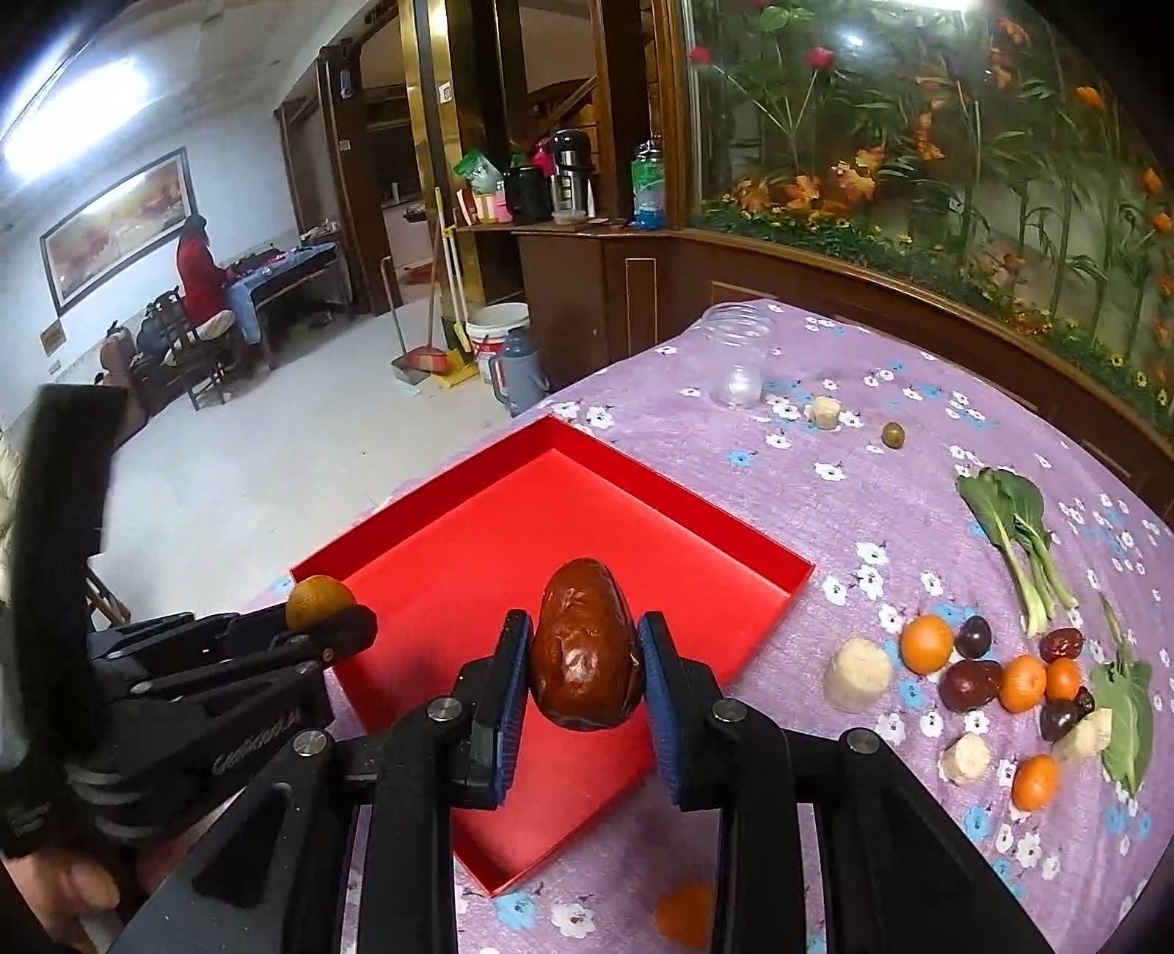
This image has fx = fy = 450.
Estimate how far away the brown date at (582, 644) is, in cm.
10.7
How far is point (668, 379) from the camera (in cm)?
45.0
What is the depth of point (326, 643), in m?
0.142
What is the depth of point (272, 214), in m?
3.062
